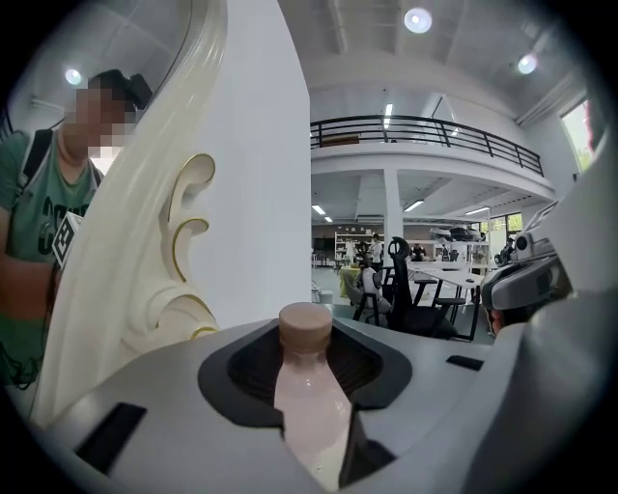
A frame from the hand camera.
- the cap @ <305, 324> distance from lens (metres): 0.09
- pixel <301, 119> depth (from camera) (metres): 0.52
- nearer to lens (pixel <316, 229> / pixel <368, 314>): pixel <368, 314>
- pixel <358, 299> camera depth (metres): 1.31
- proximity winner pixel <335, 192> vs pixel <401, 175>: pixel <401, 175>
